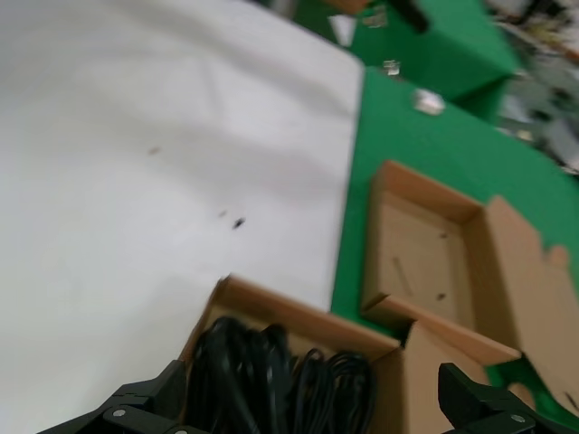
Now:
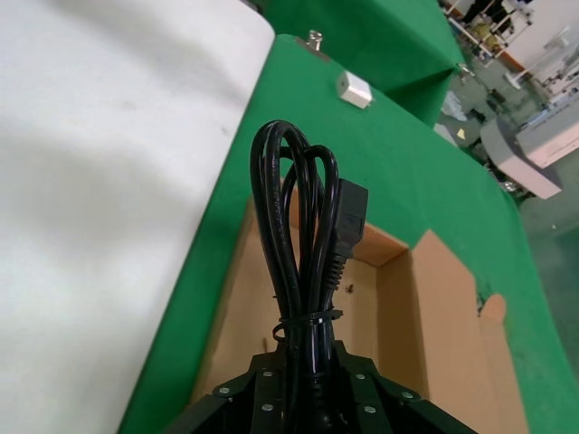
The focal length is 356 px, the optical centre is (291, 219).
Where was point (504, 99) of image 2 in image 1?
[571, 97]
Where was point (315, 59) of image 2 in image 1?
[391, 82]
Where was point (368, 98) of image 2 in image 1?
[438, 106]
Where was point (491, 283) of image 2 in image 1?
[555, 239]
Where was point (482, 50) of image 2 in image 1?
[539, 49]
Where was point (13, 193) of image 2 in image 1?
[252, 173]
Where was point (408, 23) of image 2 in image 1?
[463, 41]
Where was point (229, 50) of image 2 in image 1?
[335, 82]
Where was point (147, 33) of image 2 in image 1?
[287, 78]
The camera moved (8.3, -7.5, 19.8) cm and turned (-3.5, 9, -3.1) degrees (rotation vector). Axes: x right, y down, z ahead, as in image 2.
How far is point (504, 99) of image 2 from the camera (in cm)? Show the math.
Match in image 1: (571, 97)
Lens distortion: small
Without the rotation = (571, 97) rotated by (3.5, -9, 3.1) degrees = (500, 99)
Parallax in x = 500 - 504 = -4 px, too small to triangulate
Depth: about 459.1 cm
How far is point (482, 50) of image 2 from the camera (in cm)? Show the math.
Match in image 1: (539, 49)
Lens distortion: small
Without the rotation = (539, 49) rotated by (3.5, -9, 3.1) degrees = (478, 50)
Parallax in x = 478 - 482 = -4 px, too small to triangulate
Depth: about 490.2 cm
